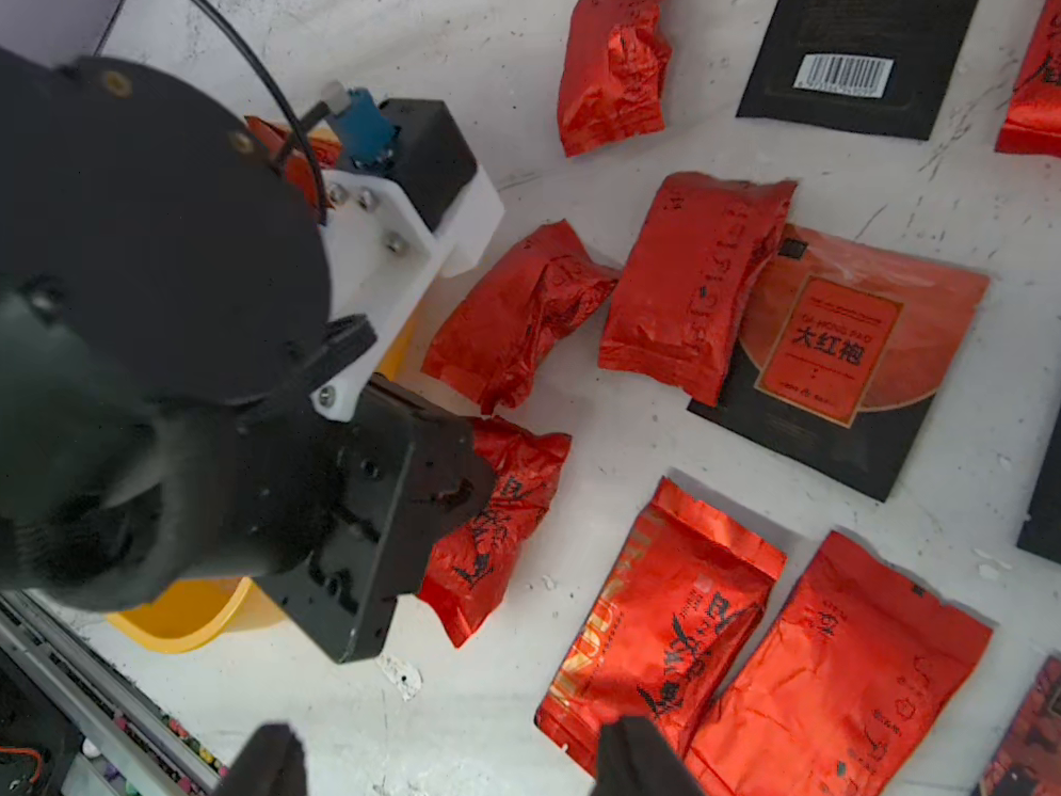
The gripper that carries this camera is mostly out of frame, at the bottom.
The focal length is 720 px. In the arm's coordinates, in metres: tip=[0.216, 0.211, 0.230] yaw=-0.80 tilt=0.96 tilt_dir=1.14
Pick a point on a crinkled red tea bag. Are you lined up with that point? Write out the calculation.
Crinkled red tea bag: at (674, 615)
Going straight down, the gripper lands at: (702, 709)
Offset right in the picture ≈ -0.006 m
Offset up in the picture ≈ 0.031 m
Picture right, in the arm's axes = (cos(yaw), sin(yaw)) = (cos(-0.80), sin(-0.80)) = (0.697, -0.717)
Picture up, in the arm's axes = (-sin(yaw), cos(yaw)) = (0.717, 0.697)
Move = offset right × picture right + offset up × picture up = -0.006 × (0.697, -0.717) + 0.031 × (0.717, 0.697) = (0.018, 0.026) m
Goal = tip + move = (0.216, 0.211) + (0.018, 0.026) = (0.234, 0.237) m
Length of the move = √(0.018² + 0.026²) = 0.032 m
Lined up (within 0.02 m)? 0.032 ≥ 0.02, so no
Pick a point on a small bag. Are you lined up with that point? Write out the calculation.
Small bag: at (546, 286)
Going straight down, the gripper lands at: (702, 709)
Offset right in the picture ≈ -0.043 m
Offset up in the picture ≈ 0.161 m
Picture right, in the arm's axes = (cos(yaw), sin(yaw)) = (cos(-0.80), sin(-0.80)) = (0.697, -0.717)
Picture up, in the arm's axes = (-sin(yaw), cos(yaw)) = (0.717, 0.697)
Move = offset right × picture right + offset up × picture up = -0.043 × (0.697, -0.717) + 0.161 × (0.717, 0.697) = (0.085, 0.143) m
Goal = tip + move = (0.216, 0.211) + (0.085, 0.143) = (0.301, 0.354) m
Length of the move = √(0.085² + 0.143²) = 0.166 m
Lined up (within 0.02 m)? 0.166 ≥ 0.02, so no
